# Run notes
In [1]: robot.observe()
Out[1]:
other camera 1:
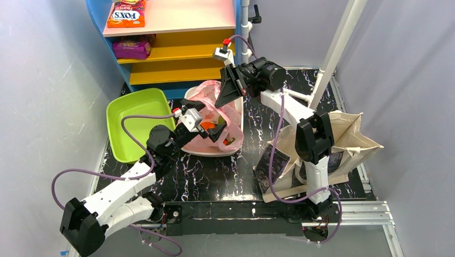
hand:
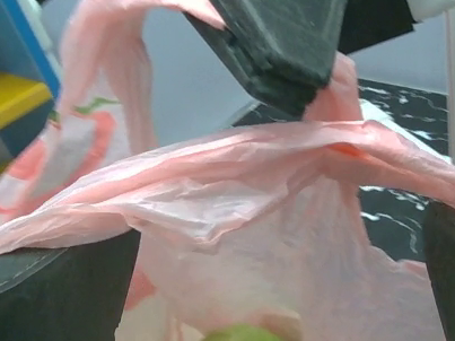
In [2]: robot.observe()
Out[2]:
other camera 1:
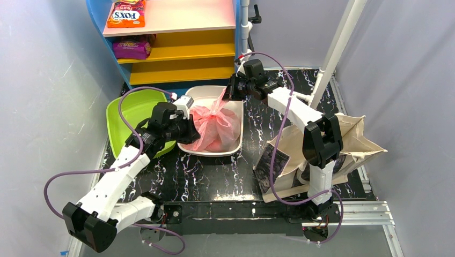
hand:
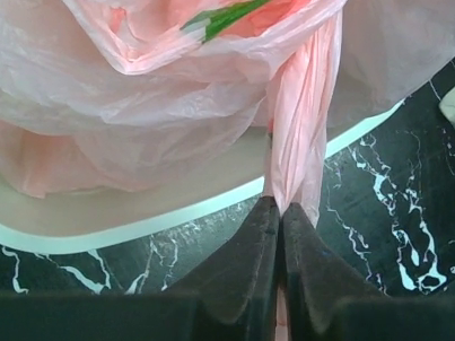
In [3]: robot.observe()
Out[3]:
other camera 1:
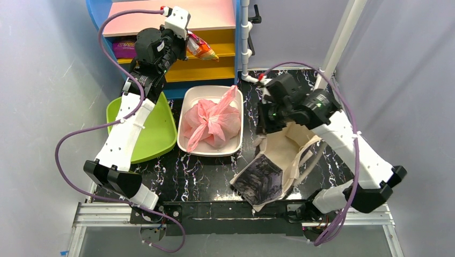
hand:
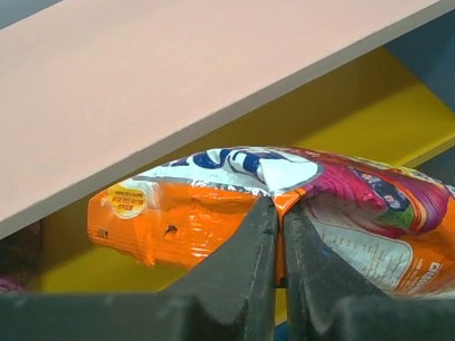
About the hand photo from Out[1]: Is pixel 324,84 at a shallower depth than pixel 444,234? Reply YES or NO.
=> YES
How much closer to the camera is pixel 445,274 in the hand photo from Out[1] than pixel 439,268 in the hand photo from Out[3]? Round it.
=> 3 centimetres
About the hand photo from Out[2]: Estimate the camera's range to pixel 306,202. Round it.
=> approx. 14 centimetres
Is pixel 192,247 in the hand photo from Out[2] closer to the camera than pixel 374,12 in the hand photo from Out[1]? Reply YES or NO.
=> NO
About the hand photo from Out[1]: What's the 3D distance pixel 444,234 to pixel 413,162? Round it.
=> approx. 3 centimetres
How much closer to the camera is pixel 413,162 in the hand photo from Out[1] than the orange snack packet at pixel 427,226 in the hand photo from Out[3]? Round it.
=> 4 centimetres
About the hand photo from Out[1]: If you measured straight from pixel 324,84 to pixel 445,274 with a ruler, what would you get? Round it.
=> approx. 7 centimetres
